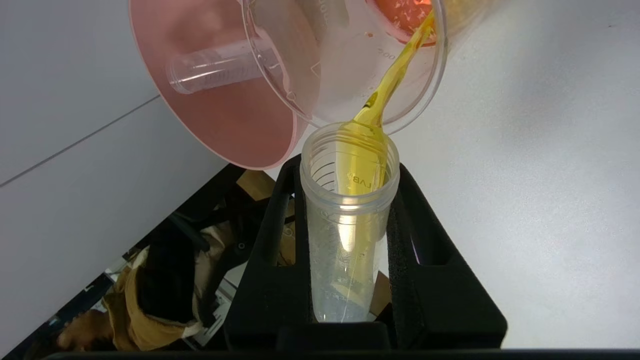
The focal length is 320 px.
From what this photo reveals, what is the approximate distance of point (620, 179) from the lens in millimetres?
186

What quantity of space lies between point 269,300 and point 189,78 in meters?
0.228

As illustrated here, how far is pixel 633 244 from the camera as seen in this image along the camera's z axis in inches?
8.09

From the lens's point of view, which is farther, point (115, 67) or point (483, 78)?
point (115, 67)

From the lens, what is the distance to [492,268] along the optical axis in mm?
291

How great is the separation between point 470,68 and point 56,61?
32.7cm

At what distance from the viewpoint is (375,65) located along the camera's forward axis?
233 millimetres

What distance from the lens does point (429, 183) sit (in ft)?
0.893

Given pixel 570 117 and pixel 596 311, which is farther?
pixel 596 311

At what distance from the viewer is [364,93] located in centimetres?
25.4

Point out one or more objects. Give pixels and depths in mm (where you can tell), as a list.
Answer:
- beaker (350, 60)
- empty clear tube (220, 68)
- pink bowl (220, 110): 286 mm

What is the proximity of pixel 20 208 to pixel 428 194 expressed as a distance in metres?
0.424

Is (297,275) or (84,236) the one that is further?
(84,236)

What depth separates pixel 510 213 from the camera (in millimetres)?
243

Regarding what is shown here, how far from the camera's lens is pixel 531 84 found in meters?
0.182

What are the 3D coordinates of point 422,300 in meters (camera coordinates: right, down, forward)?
(0.023, 0.027, 0.069)

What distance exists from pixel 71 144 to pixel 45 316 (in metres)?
0.403

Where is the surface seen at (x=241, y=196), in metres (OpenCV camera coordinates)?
(-0.278, 0.071, 1.199)
